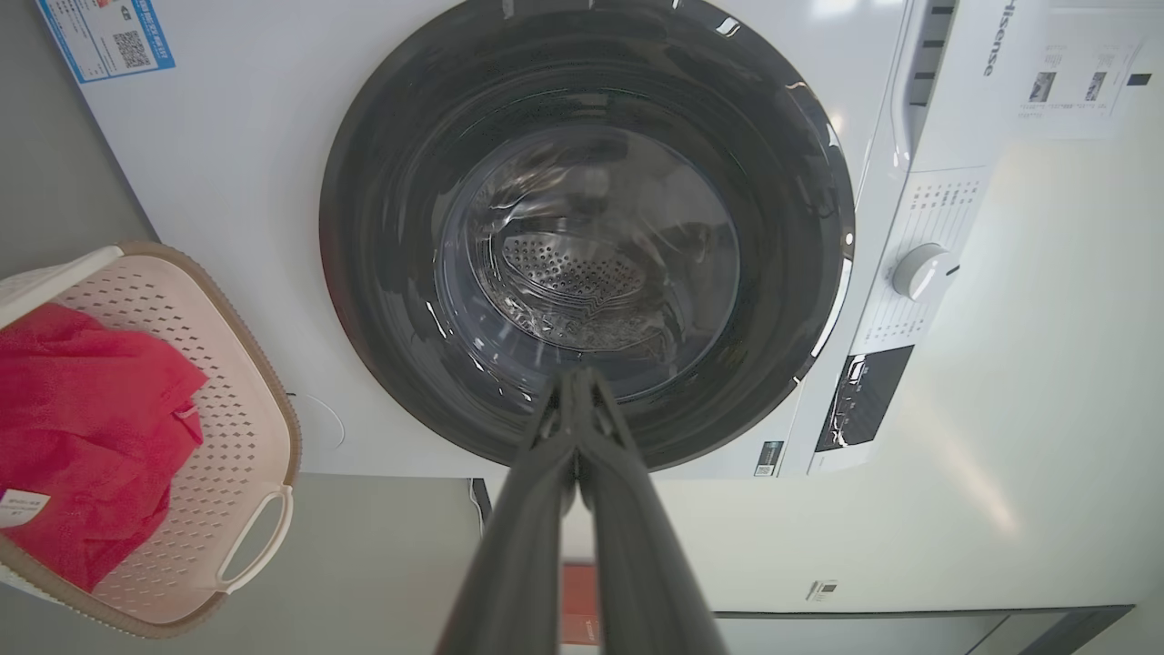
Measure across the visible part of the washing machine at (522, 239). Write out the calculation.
Actual size: about 79.5 cm
Opposite edges: (161, 239), (965, 239)
Size in pixels = 965 - 161 = 804 px
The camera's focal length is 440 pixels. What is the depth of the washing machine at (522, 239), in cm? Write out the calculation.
Distance = focal length * actual size / size in pixels = 440 * 79.5 / 804 = 43.5 cm
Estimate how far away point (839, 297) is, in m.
0.398
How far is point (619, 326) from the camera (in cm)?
48.3
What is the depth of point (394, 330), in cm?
44.3
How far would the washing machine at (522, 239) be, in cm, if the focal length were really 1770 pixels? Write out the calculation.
Distance = focal length * actual size / size in pixels = 1770 * 79.5 / 804 = 175.0 cm
